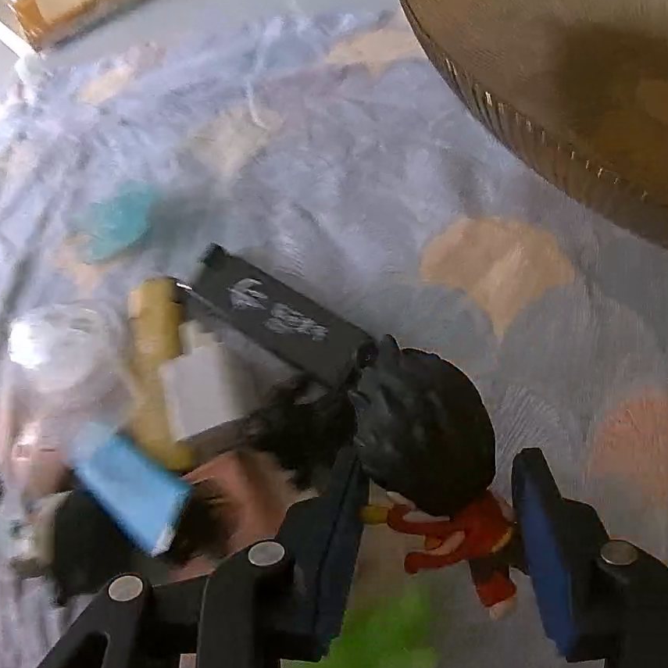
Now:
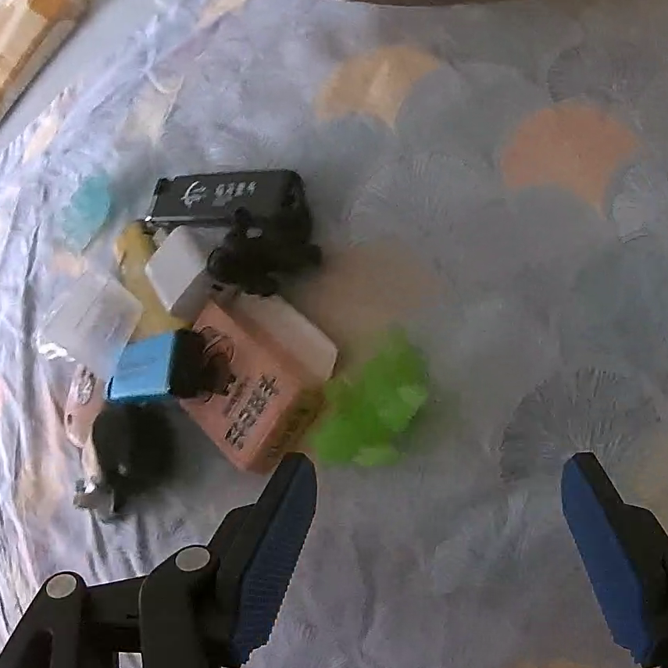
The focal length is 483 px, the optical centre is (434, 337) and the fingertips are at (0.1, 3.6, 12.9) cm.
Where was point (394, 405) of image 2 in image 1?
[398, 659]
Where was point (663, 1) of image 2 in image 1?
out of view
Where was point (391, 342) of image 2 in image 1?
[416, 596]
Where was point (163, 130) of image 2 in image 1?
[238, 173]
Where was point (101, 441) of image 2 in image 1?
[61, 523]
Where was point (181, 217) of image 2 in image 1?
[222, 311]
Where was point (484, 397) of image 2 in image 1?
out of view
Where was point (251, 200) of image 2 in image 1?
[315, 351]
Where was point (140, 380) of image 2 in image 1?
[125, 499]
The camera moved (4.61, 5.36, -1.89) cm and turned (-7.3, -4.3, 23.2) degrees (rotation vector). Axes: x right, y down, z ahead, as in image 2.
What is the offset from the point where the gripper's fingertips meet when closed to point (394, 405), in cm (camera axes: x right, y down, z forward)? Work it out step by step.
Same point in image 1: (398, 659)
Lens distortion: too large to triangulate
Estimated depth ~ 14.9 cm
Right of the camera = (x - centre x) * depth / focal length = (394 - 434) * 14.9 / 483 = -1.2 cm
Down from the camera = (y - centre y) * depth / focal length = (405 - 337) * 14.9 / 483 = 2.1 cm
From the fingertips = (right, down, depth) - fingertips = (-1.2, 2.1, 14.9) - (0.1, 3.6, 12.9) = (-1.3, -1.5, 2.0) cm
Between the fingers? no
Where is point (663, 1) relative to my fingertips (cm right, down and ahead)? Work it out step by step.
Same point in image 1: out of view, so can't triangulate
Estimated depth ~ 16.9 cm
Right of the camera ~ 10.9 cm
Down from the camera ~ -16.0 cm
From the fingertips = (right, down, depth) - fingertips = (10.9, -16.0, 16.9) - (0.1, 3.6, 12.9) = (10.8, -19.6, 4.0) cm
Between the fingers? no
